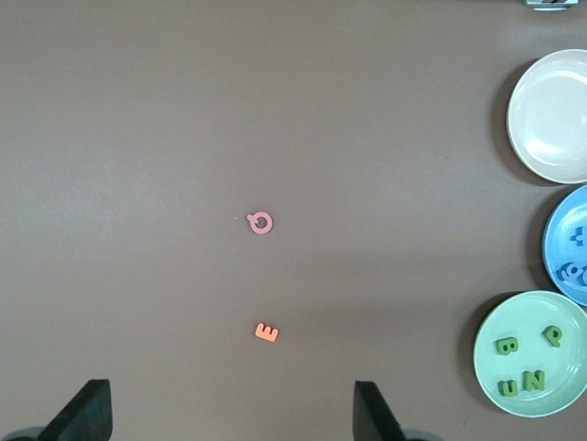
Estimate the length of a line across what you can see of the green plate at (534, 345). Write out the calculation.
Actual size ≈ 19.6 cm
Opposite edges: (533, 291), (533, 417)
Apparent size = 417 - 291 = 126 px
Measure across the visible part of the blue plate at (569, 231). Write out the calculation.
Actual size ≈ 15.6 cm
Opposite edges: (568, 196), (568, 297)
Apparent size = 297 - 196 = 101 px
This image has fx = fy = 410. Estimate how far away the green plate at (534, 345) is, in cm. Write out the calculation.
Depth = focal length * actual size / apparent size = 410 * 19.6 / 126 = 63.8 cm
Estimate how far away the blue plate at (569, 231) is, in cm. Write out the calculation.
Depth = focal length * actual size / apparent size = 410 * 15.6 / 101 = 63.3 cm
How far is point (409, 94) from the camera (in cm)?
62.7
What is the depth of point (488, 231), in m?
0.644
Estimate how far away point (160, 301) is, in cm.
62.4
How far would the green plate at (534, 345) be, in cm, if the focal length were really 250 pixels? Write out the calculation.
Depth = focal length * actual size / apparent size = 250 * 19.6 / 126 = 38.9 cm
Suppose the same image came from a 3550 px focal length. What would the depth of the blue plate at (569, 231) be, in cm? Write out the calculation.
Depth = focal length * actual size / apparent size = 3550 * 15.6 / 101 = 548.3 cm
